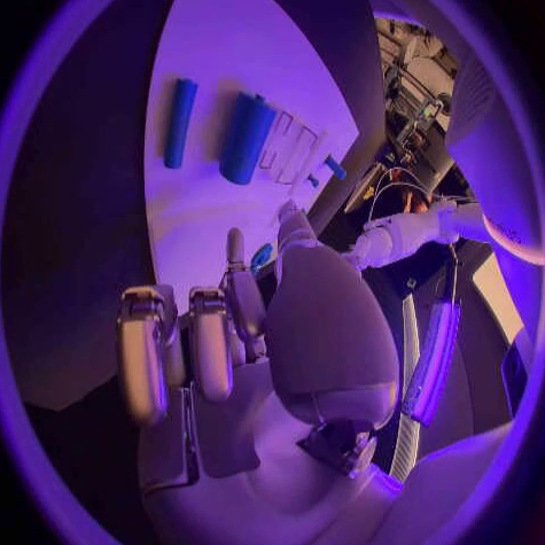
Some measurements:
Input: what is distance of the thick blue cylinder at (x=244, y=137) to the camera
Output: ~4.1 inches
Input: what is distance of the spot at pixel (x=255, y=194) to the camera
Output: ~8.0 inches
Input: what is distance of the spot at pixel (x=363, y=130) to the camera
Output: ~11.0 inches
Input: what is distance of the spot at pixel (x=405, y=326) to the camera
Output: ~80.2 inches
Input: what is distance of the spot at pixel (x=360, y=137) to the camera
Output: ~11.8 inches
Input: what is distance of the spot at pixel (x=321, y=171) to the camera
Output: ~11.2 inches
